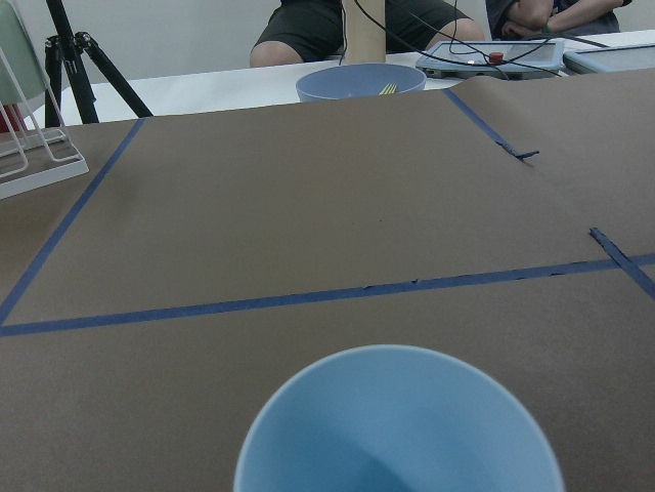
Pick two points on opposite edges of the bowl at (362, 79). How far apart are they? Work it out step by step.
Actual span ≈ 19.7 cm
Edge pixels: (296, 86), (424, 73)
Span in pixels = √((424 − 296)² + (86 − 73)²) = 129 px
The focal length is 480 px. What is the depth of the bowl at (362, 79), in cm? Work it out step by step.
Depth = focal length × actual span / span in pixels = 480 × 19.7 / 129 = 73.3 cm
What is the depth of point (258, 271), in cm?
32.7
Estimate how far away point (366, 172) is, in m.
0.441
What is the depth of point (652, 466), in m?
0.196
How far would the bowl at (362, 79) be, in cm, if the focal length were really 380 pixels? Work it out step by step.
Depth = focal length × actual span / span in pixels = 380 × 19.7 / 129 = 58.0 cm
